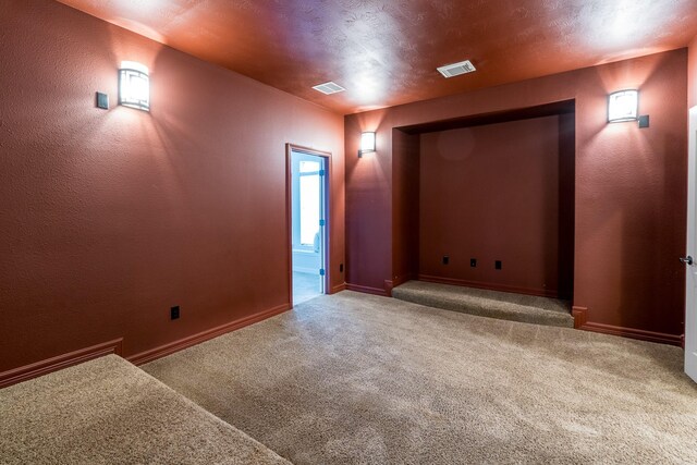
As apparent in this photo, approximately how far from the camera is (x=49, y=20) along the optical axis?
2271mm

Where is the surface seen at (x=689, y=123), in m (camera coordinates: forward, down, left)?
(2.57, -0.82, -2.57)

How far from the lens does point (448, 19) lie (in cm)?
252

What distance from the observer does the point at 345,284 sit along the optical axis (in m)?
5.24

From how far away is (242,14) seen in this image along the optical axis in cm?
244

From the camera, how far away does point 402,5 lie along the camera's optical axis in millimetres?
2365

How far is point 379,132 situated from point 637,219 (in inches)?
122

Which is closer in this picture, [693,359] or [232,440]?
[232,440]

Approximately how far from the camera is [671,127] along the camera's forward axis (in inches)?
122

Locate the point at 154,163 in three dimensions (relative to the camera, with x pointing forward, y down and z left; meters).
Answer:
(2.87, -0.58, 1.63)

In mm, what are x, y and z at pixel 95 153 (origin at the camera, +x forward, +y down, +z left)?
(2508, -583, 1857)

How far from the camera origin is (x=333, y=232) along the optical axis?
4961 mm

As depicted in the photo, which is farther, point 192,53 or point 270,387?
point 192,53

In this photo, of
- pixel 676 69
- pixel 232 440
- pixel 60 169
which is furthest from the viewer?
pixel 676 69

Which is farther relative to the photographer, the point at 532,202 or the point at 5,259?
the point at 532,202

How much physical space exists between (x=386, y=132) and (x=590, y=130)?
7.77 feet

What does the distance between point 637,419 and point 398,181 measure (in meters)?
3.53

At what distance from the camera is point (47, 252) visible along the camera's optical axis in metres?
2.31

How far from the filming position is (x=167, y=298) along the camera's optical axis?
9.78ft

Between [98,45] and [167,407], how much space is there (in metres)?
2.56

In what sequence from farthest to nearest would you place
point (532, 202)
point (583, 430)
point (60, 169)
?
point (532, 202), point (60, 169), point (583, 430)

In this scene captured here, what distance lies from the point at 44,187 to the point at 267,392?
203 centimetres

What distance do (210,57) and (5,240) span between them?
2.13 m
